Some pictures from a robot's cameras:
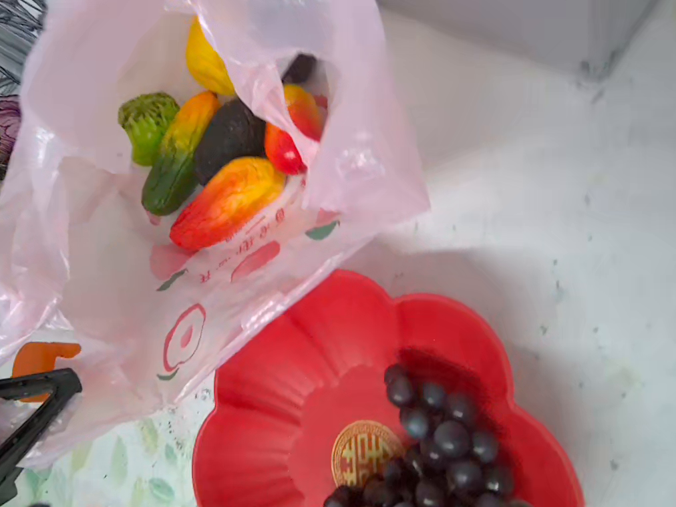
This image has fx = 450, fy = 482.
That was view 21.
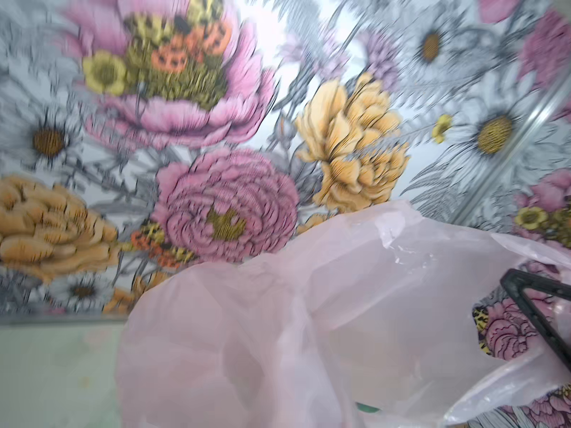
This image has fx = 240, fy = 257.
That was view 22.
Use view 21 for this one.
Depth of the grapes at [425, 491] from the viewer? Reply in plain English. The z-distance from the camera to the grapes at [425, 491] is 26.3 centimetres.
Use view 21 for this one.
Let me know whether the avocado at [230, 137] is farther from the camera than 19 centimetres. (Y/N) Y.
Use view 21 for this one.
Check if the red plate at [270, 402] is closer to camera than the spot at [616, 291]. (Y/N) N.
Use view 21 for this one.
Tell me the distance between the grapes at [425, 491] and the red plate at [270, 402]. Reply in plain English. The real-world distance between the grapes at [425, 491] and the red plate at [270, 402] is approximately 13.9 centimetres.
